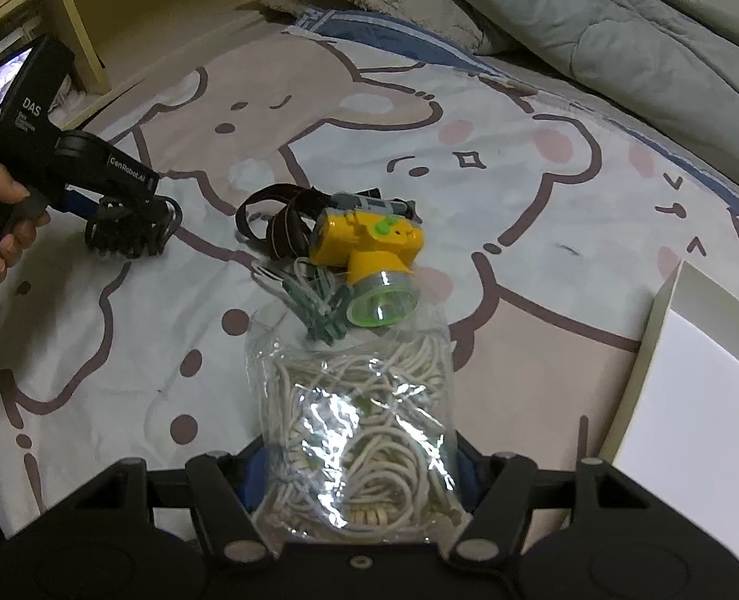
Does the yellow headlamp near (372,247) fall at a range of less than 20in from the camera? Yes
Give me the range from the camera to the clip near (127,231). I'd say 10.8in.
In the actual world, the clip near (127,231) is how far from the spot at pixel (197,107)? Close to 10.0in.
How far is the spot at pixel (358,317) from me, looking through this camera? That's 9.5in.
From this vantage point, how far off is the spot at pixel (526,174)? Around 13.5in.
